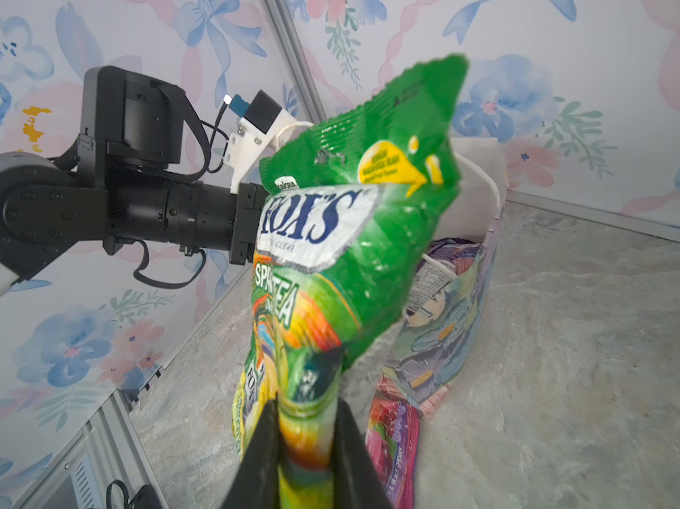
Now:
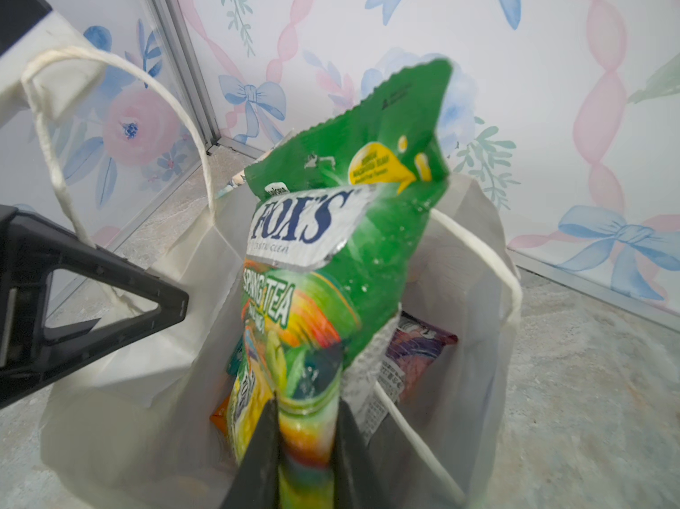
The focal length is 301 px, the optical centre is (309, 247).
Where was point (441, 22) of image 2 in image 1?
[507, 31]
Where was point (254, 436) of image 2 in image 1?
on the gripper
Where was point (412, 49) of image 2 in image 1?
[485, 57]
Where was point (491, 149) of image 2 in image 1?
[578, 121]
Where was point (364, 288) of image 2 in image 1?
moved
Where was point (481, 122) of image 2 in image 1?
[562, 100]
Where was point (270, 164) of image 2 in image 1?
moved
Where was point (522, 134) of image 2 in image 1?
[605, 103]
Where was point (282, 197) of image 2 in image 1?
moved
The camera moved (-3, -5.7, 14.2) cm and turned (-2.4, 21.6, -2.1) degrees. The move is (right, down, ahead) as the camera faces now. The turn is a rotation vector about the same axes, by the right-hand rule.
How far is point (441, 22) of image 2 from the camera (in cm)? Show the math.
Match in image 1: (507, 31)
Lens distortion: small, but non-square pixels can throw off triangulation
Depth by eye ≈ 31.8 cm
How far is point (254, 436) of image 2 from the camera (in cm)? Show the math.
Match in image 1: it moves with the camera, so can't triangulate
Depth by eye ≈ 7.1 cm
